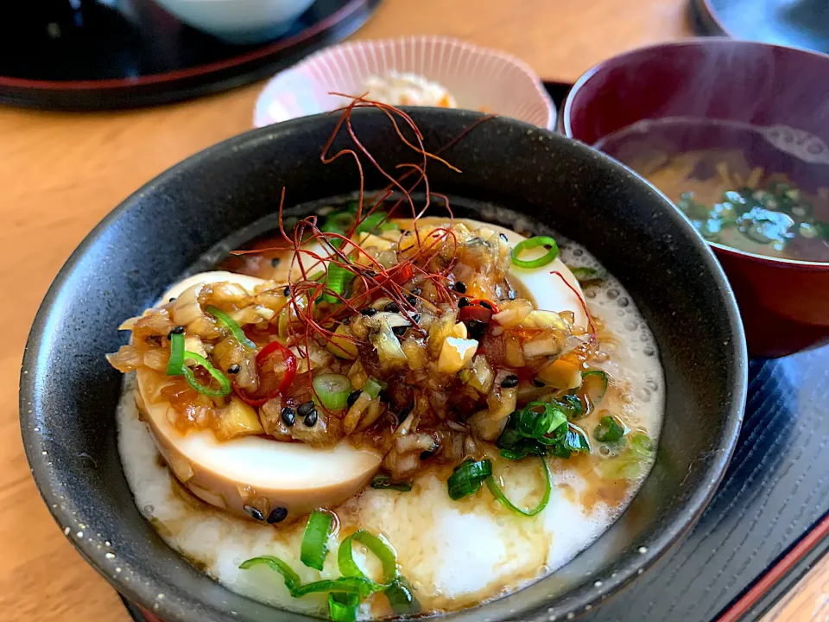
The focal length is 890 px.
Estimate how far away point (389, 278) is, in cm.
20.1
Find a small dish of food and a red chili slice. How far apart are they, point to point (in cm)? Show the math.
Small dish of food: at (407, 80), depth ~ 29.1 cm
Red chili slice: at (285, 377), depth ~ 19.2 cm
Difference in the image plane ~ 9.3 cm
Depth difference = 29.1 - 19.2 = 9.9 cm
Straight-line distance = sqrt(difference in the image plane**2 + depth difference**2) = sqrt(9.3**2 + 9.9**2) = 13.6 cm
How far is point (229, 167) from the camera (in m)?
0.22
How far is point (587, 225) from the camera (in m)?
0.22
